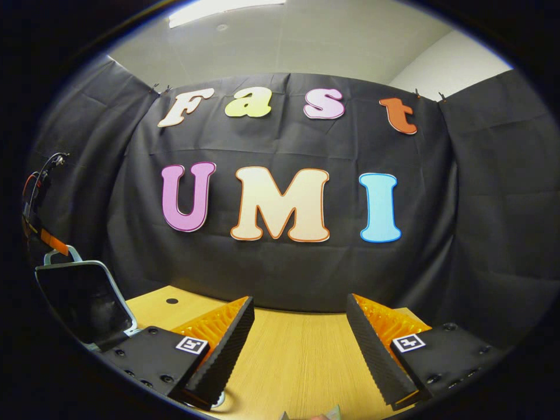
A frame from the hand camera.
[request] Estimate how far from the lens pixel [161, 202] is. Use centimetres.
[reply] 73
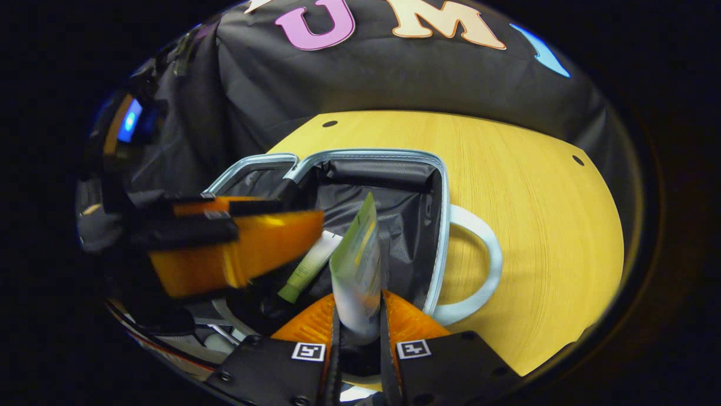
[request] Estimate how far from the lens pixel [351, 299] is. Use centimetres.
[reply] 8
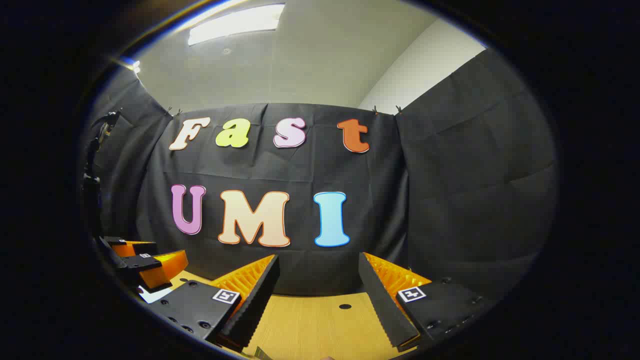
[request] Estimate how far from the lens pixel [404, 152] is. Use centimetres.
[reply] 94
